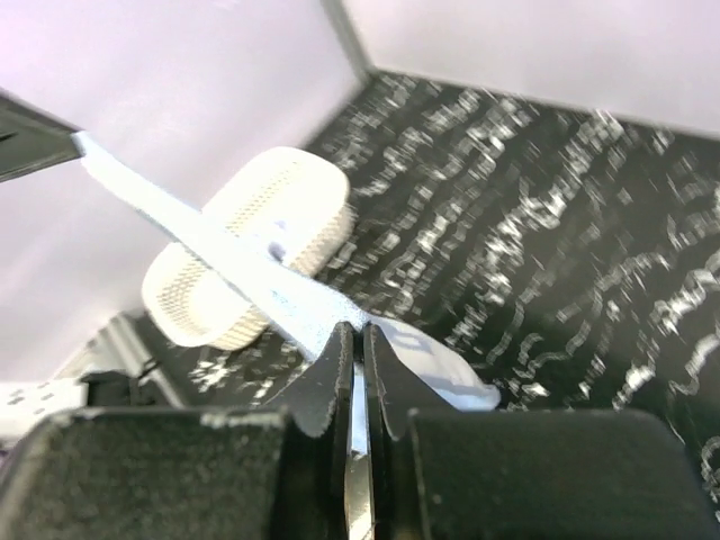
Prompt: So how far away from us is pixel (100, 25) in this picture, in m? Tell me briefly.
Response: Roughly 0.646 m from the viewpoint.

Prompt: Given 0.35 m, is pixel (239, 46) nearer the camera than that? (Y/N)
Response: N

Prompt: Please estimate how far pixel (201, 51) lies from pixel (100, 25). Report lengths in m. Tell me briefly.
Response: Straight line: 0.155 m.

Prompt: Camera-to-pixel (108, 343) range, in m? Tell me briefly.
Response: Approximately 0.824 m.

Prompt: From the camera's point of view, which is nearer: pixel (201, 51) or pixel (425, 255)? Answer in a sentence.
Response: It looks like pixel (425, 255) is nearer.

